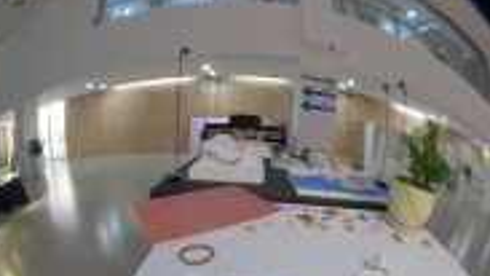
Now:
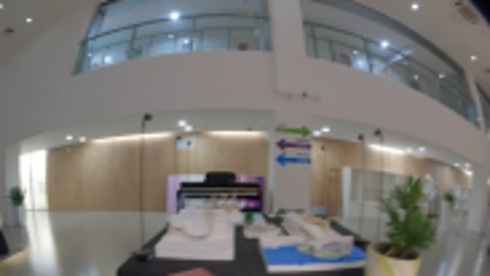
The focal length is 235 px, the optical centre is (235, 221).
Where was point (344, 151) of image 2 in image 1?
[368, 107]
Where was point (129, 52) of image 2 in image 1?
[150, 3]
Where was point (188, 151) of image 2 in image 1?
[212, 95]
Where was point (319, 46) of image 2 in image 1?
[346, 5]
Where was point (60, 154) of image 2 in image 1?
[79, 103]
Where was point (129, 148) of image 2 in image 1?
[151, 93]
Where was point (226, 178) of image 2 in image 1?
[250, 120]
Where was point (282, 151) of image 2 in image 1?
[307, 98]
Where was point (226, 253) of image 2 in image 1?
[257, 177]
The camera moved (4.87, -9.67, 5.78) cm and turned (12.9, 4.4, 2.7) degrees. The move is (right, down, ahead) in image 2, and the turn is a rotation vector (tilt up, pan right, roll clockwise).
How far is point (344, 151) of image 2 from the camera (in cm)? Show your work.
In image 1: (368, 107)
Lens distortion: too large to triangulate
Depth by eye ≈ 532.5 cm
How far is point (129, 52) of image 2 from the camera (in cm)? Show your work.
In image 1: (150, 3)
Lens distortion: too large to triangulate
Depth by eye ≈ 386.2 cm
